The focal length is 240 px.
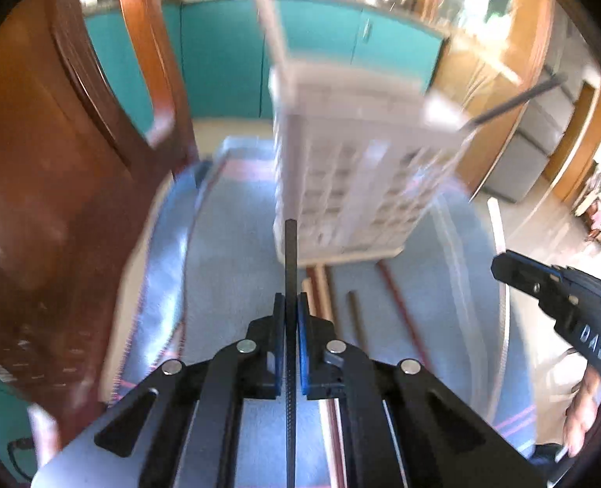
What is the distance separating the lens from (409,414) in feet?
0.156

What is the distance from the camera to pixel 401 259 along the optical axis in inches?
9.49

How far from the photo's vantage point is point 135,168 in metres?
0.145

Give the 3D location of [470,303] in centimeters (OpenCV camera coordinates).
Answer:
(19.2, 6.7, 21.3)

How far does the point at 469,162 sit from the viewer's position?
0.716m

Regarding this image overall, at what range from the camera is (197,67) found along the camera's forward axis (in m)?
0.849

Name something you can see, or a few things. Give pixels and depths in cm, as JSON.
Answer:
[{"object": "desk", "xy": [469, 262], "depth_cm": 24.1}]

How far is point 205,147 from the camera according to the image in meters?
1.008

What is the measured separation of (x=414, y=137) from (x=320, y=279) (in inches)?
5.68

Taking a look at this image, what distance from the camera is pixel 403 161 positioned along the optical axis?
0.137 metres

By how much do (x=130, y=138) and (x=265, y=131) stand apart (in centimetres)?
112.5

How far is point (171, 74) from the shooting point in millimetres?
170

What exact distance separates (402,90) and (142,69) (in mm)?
242

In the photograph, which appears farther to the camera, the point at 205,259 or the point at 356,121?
the point at 205,259

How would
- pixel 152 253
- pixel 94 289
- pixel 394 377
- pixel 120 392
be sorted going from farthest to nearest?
pixel 152 253 → pixel 120 392 → pixel 94 289 → pixel 394 377

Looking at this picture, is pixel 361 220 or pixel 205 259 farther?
pixel 205 259

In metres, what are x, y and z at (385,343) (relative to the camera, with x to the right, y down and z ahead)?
(0.075, 0.087, 0.186)

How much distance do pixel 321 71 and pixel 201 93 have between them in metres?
1.170
